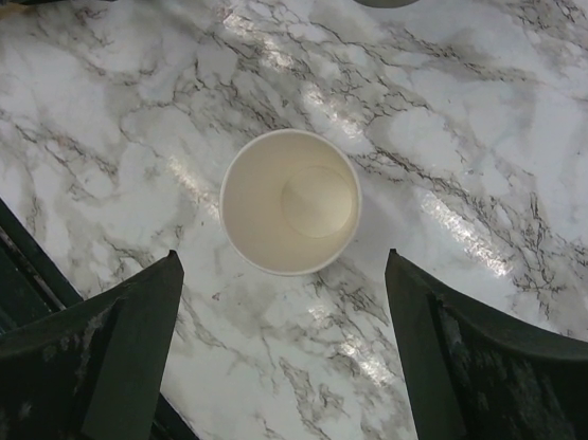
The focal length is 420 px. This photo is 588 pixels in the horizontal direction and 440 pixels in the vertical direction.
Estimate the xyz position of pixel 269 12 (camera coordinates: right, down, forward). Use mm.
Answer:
(-21, -182, 359)

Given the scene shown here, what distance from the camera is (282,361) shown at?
0.372 metres

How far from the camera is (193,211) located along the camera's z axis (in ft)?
1.258

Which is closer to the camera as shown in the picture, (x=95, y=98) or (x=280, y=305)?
(x=280, y=305)

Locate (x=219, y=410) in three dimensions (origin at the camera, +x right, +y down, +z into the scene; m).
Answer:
(-0.069, 0.177, 0.387)

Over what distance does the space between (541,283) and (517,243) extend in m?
0.036

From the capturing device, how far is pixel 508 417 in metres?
0.064

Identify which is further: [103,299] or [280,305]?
[280,305]

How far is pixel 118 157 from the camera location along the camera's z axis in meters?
0.398

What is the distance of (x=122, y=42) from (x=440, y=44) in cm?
28.9

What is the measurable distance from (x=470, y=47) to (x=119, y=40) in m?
0.317

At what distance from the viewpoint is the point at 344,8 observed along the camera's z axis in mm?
345

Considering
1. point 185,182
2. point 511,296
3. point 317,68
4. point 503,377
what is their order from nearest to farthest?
point 503,377, point 511,296, point 317,68, point 185,182

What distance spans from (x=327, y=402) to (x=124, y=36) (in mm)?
385

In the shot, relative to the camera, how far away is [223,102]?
0.372 m

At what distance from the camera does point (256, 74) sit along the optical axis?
14.34 inches

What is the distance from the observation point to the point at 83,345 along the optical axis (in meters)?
0.083

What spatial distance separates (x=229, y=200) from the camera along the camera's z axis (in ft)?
0.867

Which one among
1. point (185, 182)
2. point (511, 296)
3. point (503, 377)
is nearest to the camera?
point (503, 377)

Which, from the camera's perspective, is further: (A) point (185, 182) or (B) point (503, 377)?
(A) point (185, 182)

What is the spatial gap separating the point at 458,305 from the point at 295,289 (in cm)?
27.6

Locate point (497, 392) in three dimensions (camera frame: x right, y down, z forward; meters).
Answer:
(0.033, 0.028, 0.066)

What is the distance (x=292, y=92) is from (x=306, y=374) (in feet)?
0.812
